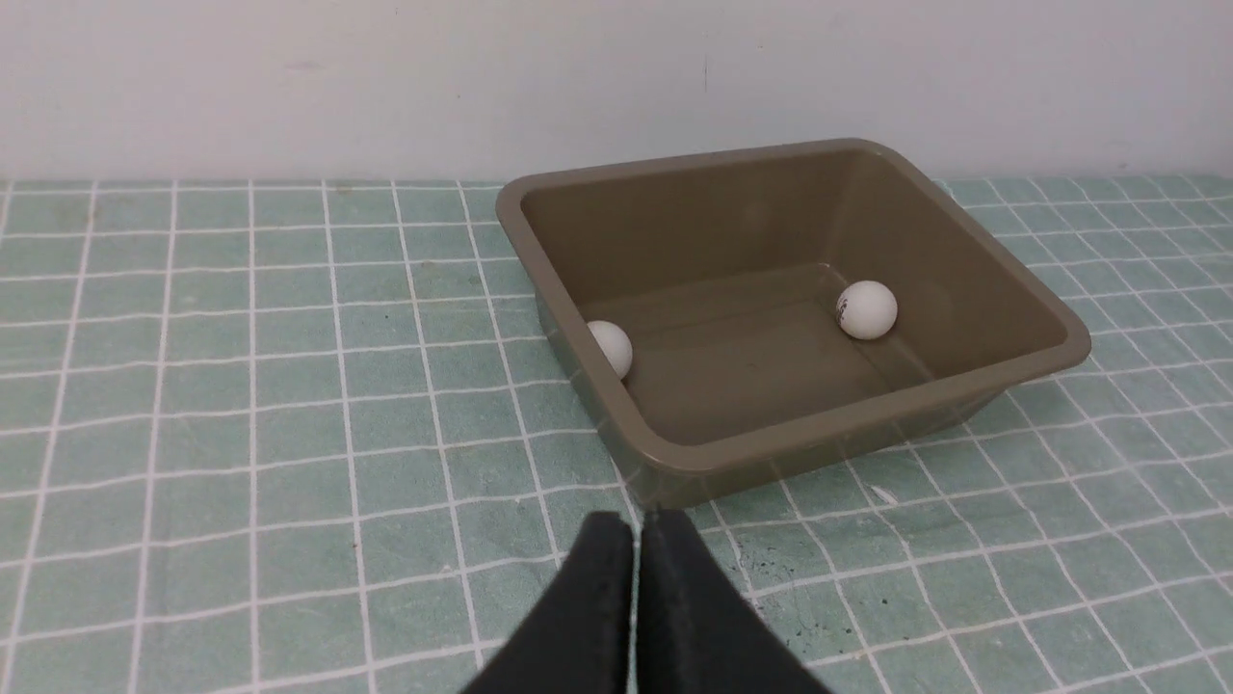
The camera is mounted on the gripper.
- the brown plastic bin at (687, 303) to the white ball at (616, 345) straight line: 4.1 inches
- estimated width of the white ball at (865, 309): 1.6 inches
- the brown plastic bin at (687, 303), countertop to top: 3.8 inches
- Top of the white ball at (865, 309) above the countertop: 1.4 inches
